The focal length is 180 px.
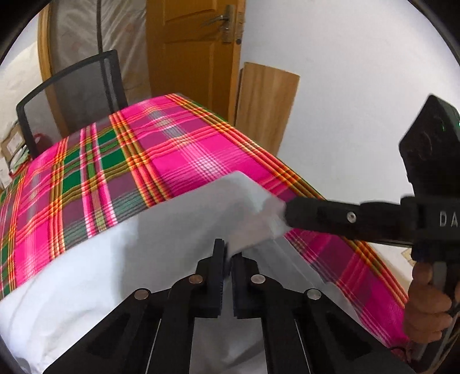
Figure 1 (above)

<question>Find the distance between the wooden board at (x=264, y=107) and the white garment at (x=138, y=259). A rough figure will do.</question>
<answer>89 centimeters</answer>
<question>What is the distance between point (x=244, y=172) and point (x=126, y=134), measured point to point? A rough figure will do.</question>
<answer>21 centimeters</answer>
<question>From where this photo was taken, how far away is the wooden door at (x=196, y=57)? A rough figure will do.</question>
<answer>66 centimeters</answer>
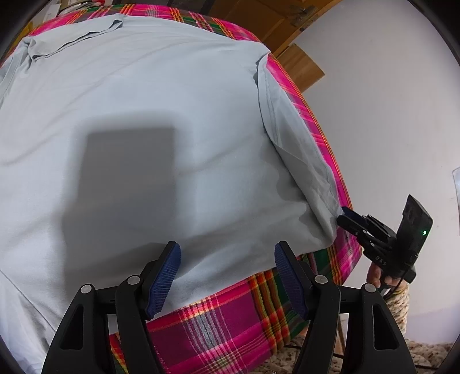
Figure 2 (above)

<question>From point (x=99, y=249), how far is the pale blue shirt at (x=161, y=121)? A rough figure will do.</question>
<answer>12 centimeters</answer>
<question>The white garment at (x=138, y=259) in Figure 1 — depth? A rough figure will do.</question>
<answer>13 centimeters</answer>
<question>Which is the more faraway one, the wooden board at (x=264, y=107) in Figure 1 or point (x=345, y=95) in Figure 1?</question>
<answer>The wooden board at (x=264, y=107) in Figure 1</answer>
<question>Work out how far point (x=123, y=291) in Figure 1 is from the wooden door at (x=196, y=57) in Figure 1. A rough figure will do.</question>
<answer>95 centimeters</answer>
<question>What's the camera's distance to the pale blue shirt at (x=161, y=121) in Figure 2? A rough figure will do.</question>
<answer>15 centimeters</answer>
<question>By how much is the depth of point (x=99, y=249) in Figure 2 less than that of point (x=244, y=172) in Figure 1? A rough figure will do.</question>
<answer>11 centimeters</answer>
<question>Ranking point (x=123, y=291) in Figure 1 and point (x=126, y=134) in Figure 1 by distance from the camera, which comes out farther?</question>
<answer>Point (x=126, y=134) in Figure 1</answer>
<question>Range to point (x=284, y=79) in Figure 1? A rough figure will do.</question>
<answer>66 centimeters</answer>
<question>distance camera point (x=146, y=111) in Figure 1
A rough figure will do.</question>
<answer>30 centimeters</answer>
